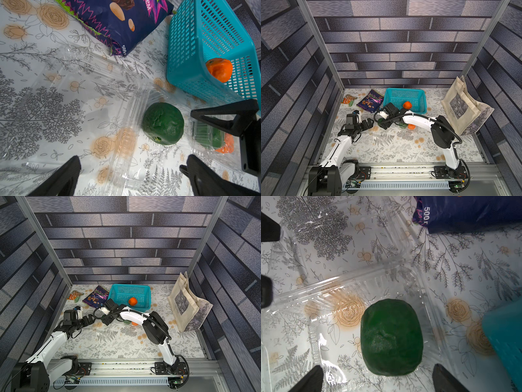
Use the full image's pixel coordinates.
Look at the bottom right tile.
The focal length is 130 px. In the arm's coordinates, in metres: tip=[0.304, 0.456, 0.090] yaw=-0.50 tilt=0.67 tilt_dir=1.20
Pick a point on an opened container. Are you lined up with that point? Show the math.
Opened container: at (290, 331)
Going straight down, the gripper lands at: (378, 368)
Gap right in the image ≈ -0.131 m
Gap up in the image ≈ 0.022 m
Image right, in the arm's axes = (cos(yaw), sin(yaw)) = (cos(-0.50), sin(-0.50)) = (0.878, -0.479)
Image up, in the arm's axes = (-sin(yaw), cos(yaw)) = (0.479, 0.878)
Move = gap right · image right + gap up · image up = -0.131 · (0.878, -0.479) + 0.022 · (0.479, 0.878) = (-0.104, 0.082) m
Target = tip + move = (0.304, 0.456) + (-0.104, 0.082) = (0.200, 0.538) m
Length of the move = √((-0.104)² + 0.082²) = 0.132 m
Lined up (within 0.02 m)? 0.132 ≥ 0.02, so no
